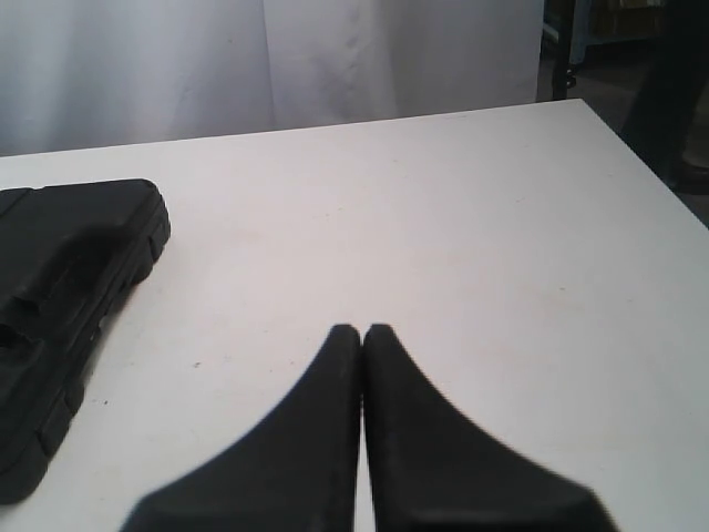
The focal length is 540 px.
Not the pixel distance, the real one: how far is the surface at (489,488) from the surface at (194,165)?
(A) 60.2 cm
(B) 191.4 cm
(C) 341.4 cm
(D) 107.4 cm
(A) 60.2 cm
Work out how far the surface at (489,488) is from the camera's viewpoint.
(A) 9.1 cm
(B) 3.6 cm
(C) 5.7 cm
(C) 5.7 cm
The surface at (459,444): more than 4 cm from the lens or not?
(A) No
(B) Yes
(B) Yes
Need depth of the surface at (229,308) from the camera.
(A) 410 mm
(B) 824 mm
(A) 410 mm
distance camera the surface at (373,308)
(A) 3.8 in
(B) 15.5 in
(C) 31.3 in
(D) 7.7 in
(B) 15.5 in
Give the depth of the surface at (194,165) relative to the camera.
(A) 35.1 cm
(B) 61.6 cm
(B) 61.6 cm
